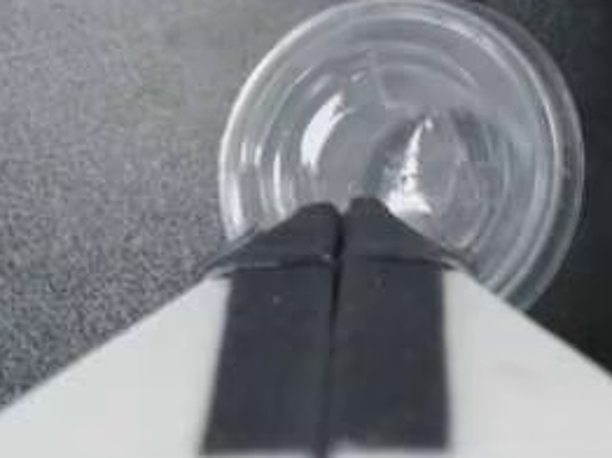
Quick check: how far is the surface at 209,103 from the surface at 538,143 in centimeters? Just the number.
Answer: 5.0
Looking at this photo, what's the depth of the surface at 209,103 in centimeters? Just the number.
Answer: 22.2
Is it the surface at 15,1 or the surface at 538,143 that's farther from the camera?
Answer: surface at 15,1
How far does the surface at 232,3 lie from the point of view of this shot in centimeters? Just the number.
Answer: 22.3
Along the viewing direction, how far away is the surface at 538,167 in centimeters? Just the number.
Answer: 20.2
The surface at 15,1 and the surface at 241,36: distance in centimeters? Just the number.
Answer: 3.9
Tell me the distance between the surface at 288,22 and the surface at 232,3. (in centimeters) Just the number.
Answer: 1.0
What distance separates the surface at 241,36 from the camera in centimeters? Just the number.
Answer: 22.2
